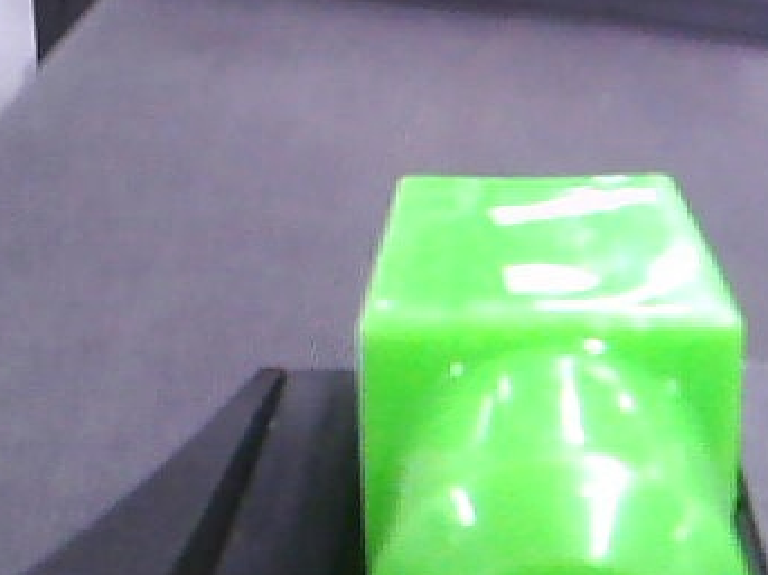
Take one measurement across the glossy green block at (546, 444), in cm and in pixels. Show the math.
Physical span: about 3.1 cm
Opposite edges: (364, 446), (740, 442)
Span in the image = sqrt((740 - 364)^2 + (446 - 442)^2) = 376 px
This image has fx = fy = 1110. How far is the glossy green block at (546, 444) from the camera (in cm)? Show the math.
Distance from the camera = focal length * physical span / span in the image = 1110 * 3.1 / 376 = 9.2 cm
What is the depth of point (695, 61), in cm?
91.7
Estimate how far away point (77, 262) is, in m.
0.569
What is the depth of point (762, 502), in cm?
9.0
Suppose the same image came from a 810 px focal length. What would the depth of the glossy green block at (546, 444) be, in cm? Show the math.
Distance from the camera = focal length * physical span / span in the image = 810 * 3.1 / 376 = 6.7 cm
